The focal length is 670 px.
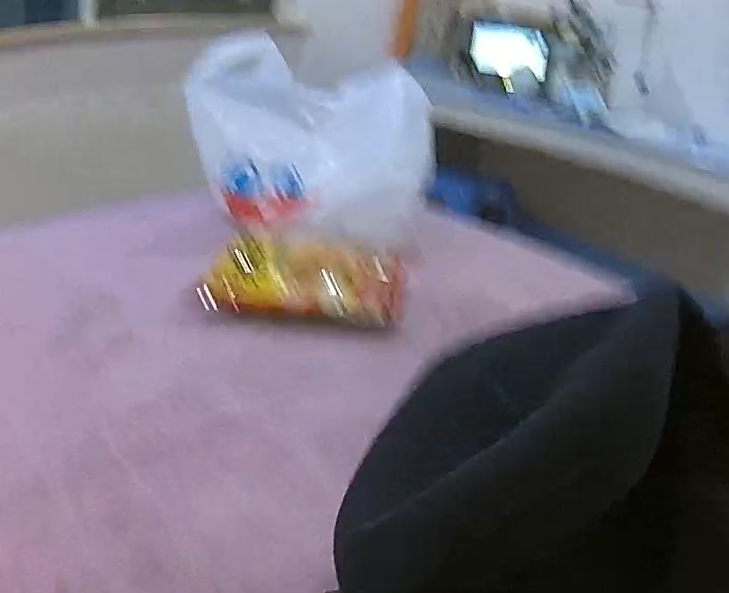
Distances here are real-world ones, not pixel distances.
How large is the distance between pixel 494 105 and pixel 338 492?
5.296 feet

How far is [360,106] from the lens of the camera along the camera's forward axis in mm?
1149

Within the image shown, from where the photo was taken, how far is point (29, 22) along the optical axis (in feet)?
5.34

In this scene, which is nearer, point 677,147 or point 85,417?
point 85,417

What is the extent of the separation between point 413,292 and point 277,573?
0.52 m

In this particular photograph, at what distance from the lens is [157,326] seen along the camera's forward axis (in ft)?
2.46

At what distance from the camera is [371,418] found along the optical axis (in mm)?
589

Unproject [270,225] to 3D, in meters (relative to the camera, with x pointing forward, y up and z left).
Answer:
(1.045, 0.114, 0.146)

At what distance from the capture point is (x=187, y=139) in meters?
1.93

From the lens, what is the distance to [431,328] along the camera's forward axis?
30.64 inches

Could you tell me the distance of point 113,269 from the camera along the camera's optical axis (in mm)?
924

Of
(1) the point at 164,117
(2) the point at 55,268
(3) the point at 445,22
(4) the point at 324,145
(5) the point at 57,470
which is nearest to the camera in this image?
(5) the point at 57,470

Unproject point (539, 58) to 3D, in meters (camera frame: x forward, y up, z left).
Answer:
(2.143, 0.831, -0.582)

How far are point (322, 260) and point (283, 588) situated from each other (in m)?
0.47

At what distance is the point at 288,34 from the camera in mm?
2074

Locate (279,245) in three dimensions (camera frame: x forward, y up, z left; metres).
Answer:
(0.816, 0.064, 0.103)

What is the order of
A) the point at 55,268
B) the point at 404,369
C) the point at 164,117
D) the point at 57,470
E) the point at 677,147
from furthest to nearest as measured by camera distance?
1. the point at 164,117
2. the point at 677,147
3. the point at 55,268
4. the point at 404,369
5. the point at 57,470

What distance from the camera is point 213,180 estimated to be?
1.10 meters

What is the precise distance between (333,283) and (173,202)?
61.5 centimetres

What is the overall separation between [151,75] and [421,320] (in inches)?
54.98

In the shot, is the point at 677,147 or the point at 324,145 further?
the point at 677,147

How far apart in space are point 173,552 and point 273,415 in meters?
0.19

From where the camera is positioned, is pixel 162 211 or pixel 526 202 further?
pixel 526 202
